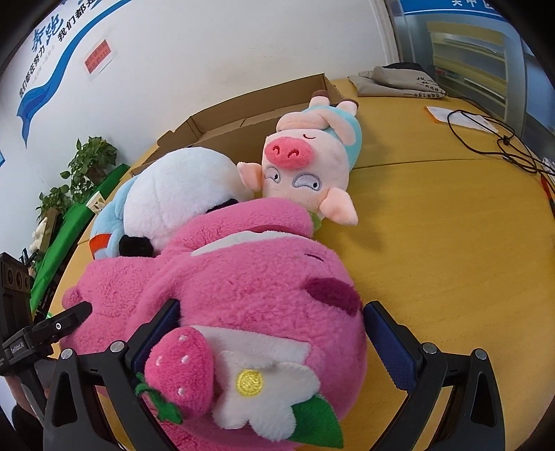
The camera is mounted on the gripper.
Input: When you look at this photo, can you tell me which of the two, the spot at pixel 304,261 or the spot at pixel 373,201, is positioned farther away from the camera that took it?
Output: spot at pixel 373,201
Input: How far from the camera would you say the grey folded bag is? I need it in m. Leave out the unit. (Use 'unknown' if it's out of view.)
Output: 0.42
